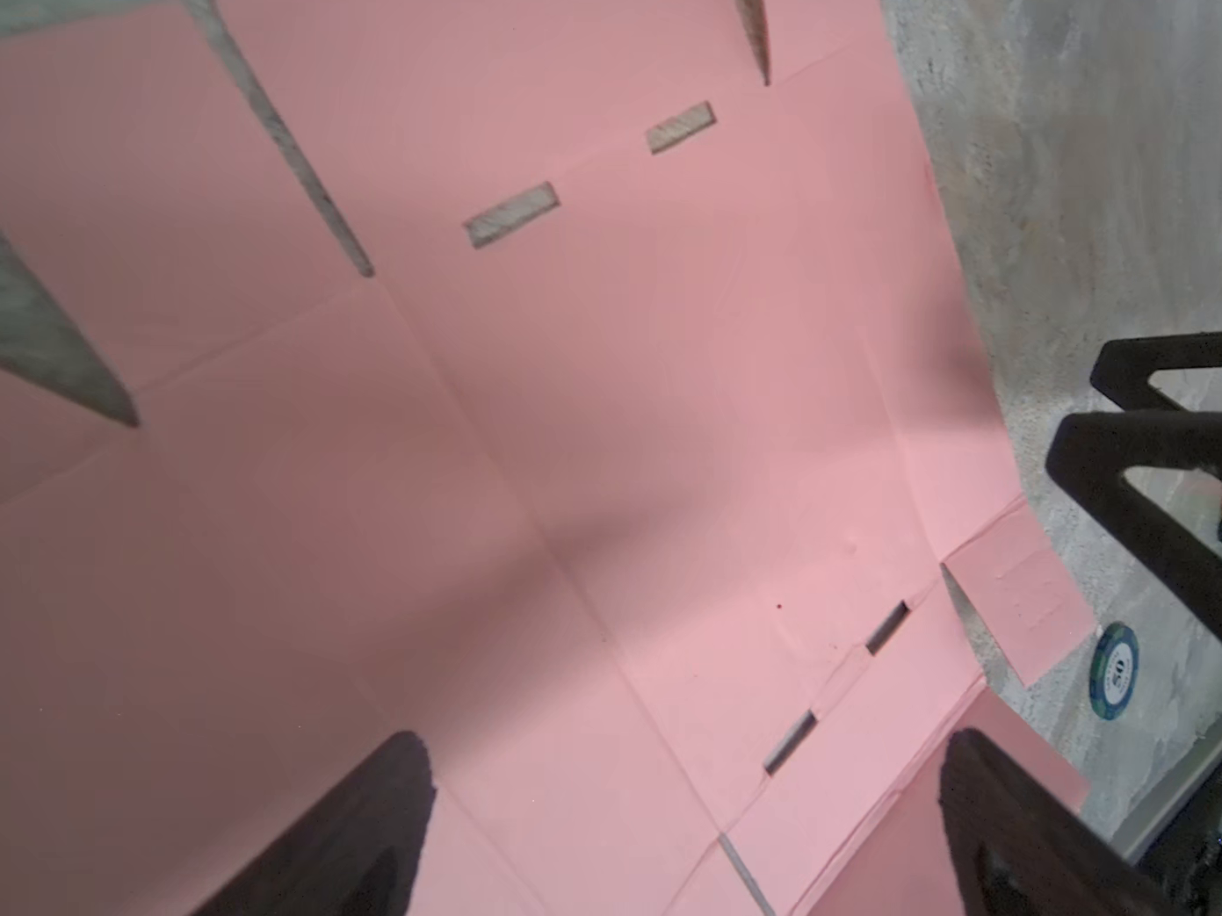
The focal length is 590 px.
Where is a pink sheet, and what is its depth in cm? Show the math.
Pixel: (1008, 570)
Opposite edges: (985, 531), (1064, 655)
Apparent size = sqrt((1064 - 985)^2 + (655 - 531)^2) = 147 px
Actual size ≈ 5.7 cm
Depth = focal length * actual size / apparent size = 590 * 5.7 / 147 = 22.9 cm
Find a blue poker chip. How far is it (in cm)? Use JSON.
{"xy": [1114, 668], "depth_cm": 26.6}
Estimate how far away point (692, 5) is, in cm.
13.5
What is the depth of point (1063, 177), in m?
0.222
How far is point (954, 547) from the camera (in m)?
0.201
